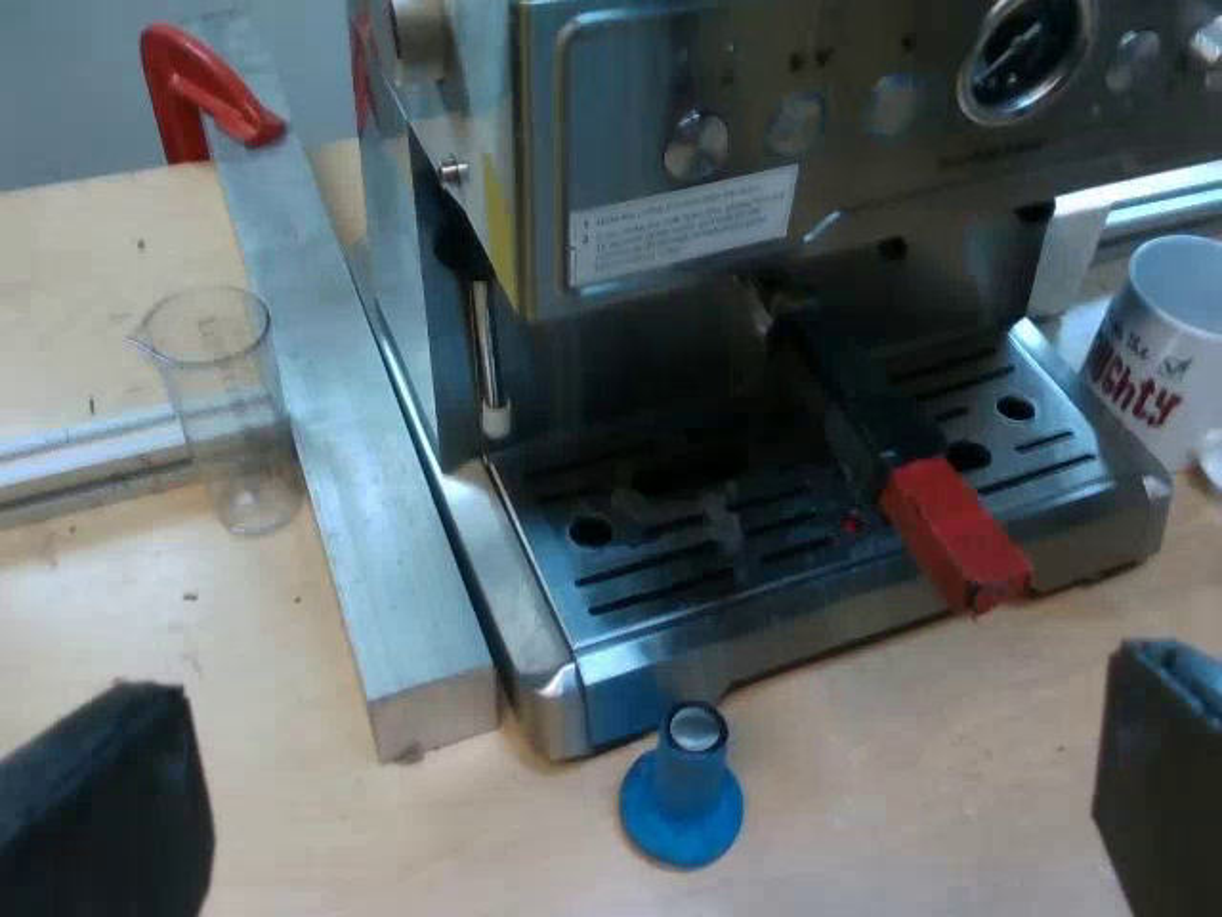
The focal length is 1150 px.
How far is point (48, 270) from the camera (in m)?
0.689
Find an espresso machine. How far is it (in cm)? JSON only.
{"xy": [764, 172], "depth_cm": 32.7}
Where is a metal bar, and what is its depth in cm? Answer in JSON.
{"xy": [344, 459], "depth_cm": 53.2}
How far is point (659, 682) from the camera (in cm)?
47.3
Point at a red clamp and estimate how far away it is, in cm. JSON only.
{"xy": [201, 86], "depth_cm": 69.9}
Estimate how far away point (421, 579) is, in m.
0.489
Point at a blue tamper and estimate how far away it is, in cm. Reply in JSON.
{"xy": [682, 788], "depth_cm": 43.5}
